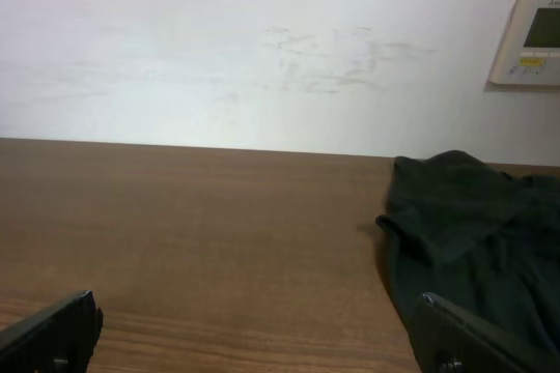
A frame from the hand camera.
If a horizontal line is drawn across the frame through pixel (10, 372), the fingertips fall above it.
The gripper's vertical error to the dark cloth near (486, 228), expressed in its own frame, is 144 mm down.
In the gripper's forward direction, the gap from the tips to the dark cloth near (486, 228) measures 276 mm.
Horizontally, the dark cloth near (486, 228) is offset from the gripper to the right.
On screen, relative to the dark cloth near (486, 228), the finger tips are lower.
